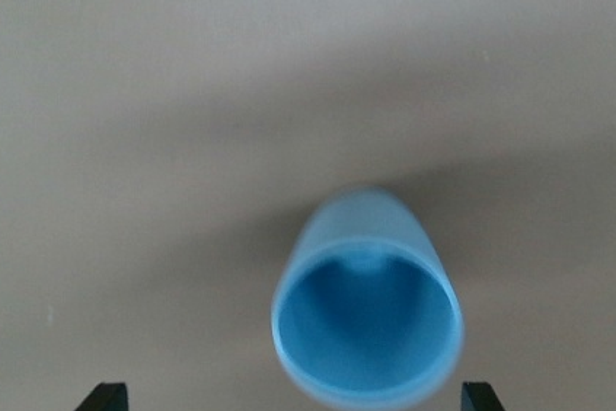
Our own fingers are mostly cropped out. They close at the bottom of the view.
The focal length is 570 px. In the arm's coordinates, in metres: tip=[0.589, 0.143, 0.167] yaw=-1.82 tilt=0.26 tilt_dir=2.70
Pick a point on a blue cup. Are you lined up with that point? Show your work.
Blue cup: at (367, 321)
Where the gripper would land: (318, 251)
Error right in the picture ≈ 0.023 m
Error up in the picture ≈ -0.060 m
Picture right, in the arm's axes = (cos(yaw), sin(yaw)) = (cos(-1.82), sin(-1.82)) = (-0.247, -0.969)
Picture up, in the arm's axes = (-sin(yaw), cos(yaw)) = (0.969, -0.247)
Move = error right · picture right + error up · picture up = 0.023 · (-0.247, -0.969) + (-0.060) · (0.969, -0.247) = (-0.064, -0.007) m
New position = tip + move = (0.589, 0.143) + (-0.064, -0.007) = (0.525, 0.136) m
Length of the move = √((-0.064)² + (-0.007)²) = 0.064 m
Lined up (within 0.02 m)? 0.064 ≥ 0.02, so no
